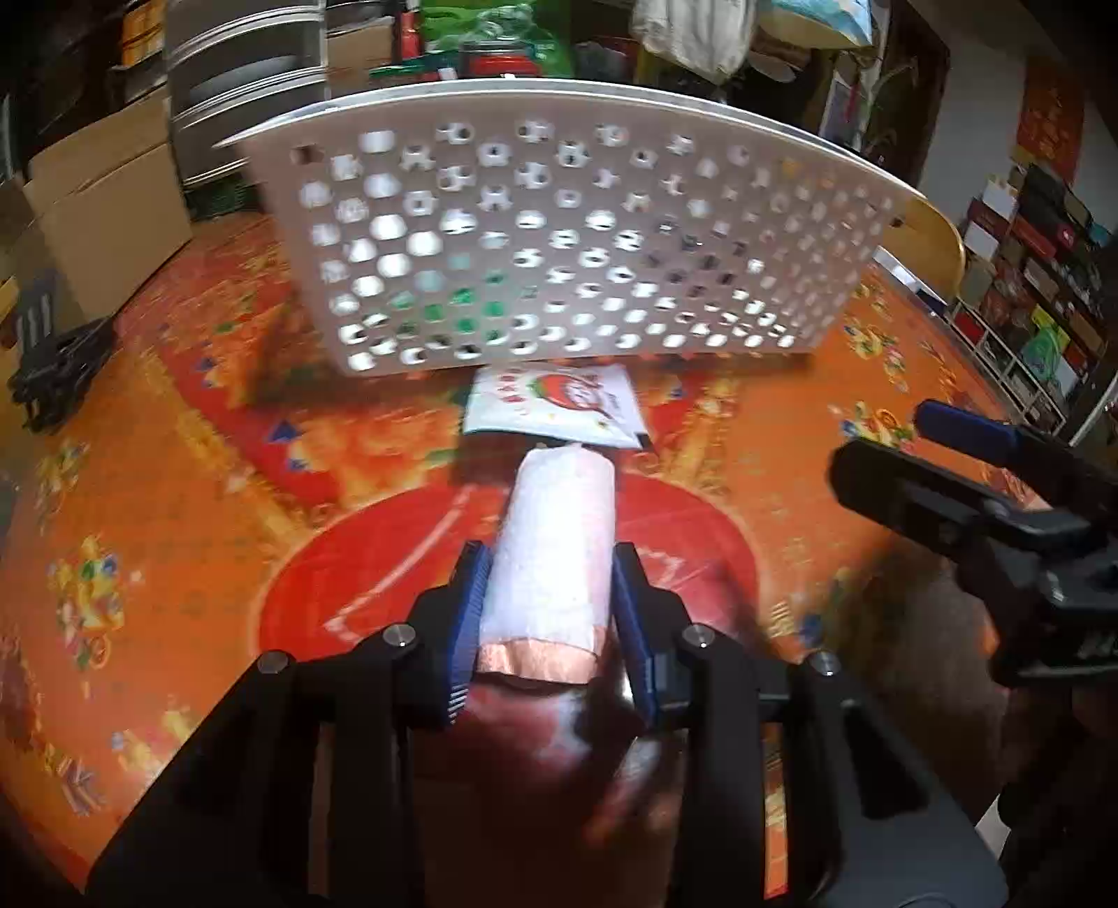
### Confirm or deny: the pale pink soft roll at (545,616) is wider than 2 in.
No.

